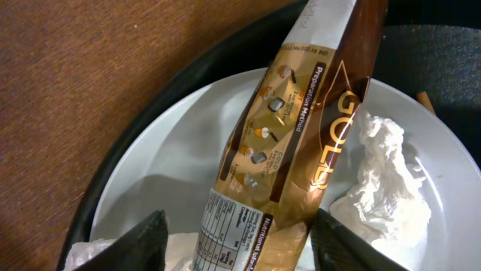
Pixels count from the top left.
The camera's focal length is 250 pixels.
Estimate the distance between the camera and the plate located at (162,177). Answer in cm. Number only.
Answer: 12.3
Would the tool's pointing direction hit within 4 cm of the shallow black tray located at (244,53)? Answer yes or no.
Answer: no
left or right of the jaws: the plate
Answer: left
the depth at the shallow black tray? Answer in cm. Number only.
Answer: 11.4
